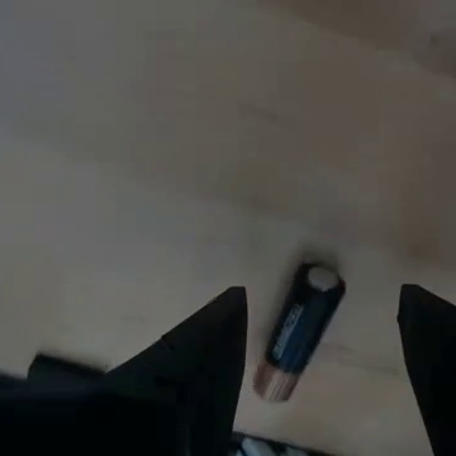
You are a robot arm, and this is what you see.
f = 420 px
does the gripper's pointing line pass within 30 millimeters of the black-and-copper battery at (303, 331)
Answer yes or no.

Yes.

